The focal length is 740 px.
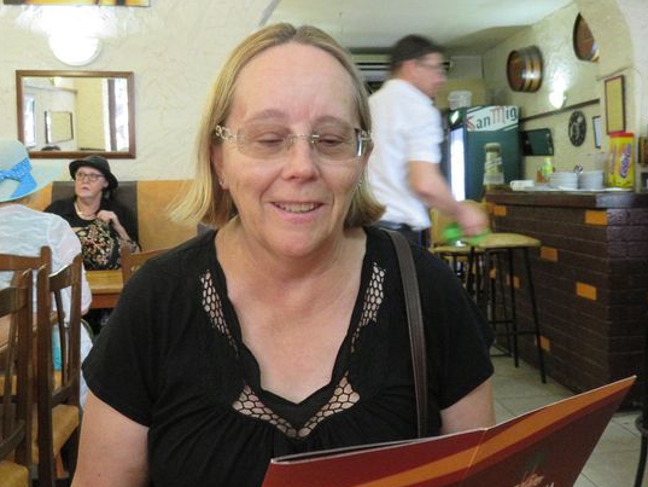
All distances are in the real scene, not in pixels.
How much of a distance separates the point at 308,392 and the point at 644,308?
3485mm

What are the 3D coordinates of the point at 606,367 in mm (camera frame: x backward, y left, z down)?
(-4118, -1585, 697)

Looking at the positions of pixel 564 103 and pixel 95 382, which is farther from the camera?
pixel 564 103

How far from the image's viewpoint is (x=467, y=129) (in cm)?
1050

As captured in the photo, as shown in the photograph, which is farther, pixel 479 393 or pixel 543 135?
pixel 543 135

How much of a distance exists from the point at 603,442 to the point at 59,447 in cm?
261

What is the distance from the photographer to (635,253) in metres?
4.03

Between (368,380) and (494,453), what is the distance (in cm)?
39

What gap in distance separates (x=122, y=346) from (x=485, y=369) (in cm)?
56

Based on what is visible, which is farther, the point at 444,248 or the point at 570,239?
the point at 444,248

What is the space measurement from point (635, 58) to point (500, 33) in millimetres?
5356

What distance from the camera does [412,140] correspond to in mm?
3214

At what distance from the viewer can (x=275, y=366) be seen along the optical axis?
1134 millimetres

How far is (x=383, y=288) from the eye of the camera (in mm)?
1203

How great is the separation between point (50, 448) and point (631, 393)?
10.5 feet

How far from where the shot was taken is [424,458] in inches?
28.0

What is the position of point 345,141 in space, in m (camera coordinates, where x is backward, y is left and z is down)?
(-1.13, -0.03, -0.16)

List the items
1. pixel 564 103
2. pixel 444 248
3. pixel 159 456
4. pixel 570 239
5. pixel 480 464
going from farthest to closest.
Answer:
pixel 564 103, pixel 444 248, pixel 570 239, pixel 159 456, pixel 480 464

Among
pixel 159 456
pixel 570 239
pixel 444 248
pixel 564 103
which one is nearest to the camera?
pixel 159 456

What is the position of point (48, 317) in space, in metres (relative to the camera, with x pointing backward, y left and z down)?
(-2.36, 0.87, 0.23)

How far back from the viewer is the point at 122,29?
5.08 m

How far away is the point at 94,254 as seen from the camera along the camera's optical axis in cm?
440

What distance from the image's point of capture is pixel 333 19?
957cm
